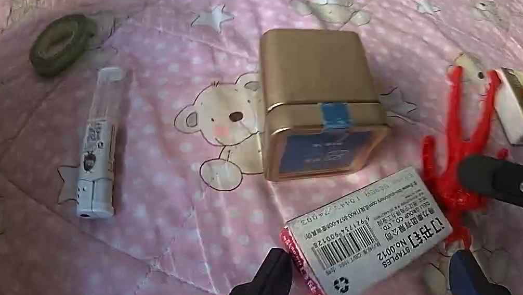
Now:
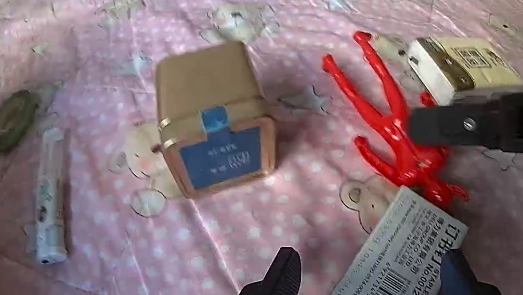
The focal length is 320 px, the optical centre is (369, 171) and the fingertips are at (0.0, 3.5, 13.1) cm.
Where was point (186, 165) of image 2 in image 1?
[285, 151]
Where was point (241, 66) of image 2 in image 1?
[358, 63]
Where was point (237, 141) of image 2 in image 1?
[346, 140]
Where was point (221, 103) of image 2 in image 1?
[343, 99]
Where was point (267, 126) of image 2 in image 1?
[380, 133]
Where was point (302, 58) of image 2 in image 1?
[394, 57]
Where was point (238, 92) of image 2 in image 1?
[356, 91]
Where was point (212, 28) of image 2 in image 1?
[303, 1]
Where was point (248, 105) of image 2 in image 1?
[368, 108]
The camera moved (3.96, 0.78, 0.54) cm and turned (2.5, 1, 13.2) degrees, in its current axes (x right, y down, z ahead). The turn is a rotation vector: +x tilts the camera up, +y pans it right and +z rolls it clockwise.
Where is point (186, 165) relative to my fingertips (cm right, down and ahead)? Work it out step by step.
Same point in image 1: (285, 151)
Lens distortion: too large to triangulate
Depth ≈ 11.3 cm
Right of the camera ≈ -7.3 cm
Down from the camera ≈ -0.2 cm
Offset = (right, down, depth) - fingertips = (-7.3, -0.2, 11.3) - (0.0, 3.5, 13.1) = (-7.3, -3.7, -1.8) cm
Between the fingers? no
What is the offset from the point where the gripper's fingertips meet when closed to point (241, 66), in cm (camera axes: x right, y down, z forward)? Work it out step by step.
Same point in image 1: (358, 63)
Lens distortion: too large to triangulate
Depth ≈ 12.4 cm
Right of the camera ≈ -5.5 cm
Down from the camera ≈ -4.5 cm
Offset = (right, down, depth) - fingertips = (-5.5, -4.5, 12.4) - (0.0, 3.5, 13.1) = (-5.5, -8.0, -0.7) cm
Between the fingers? no
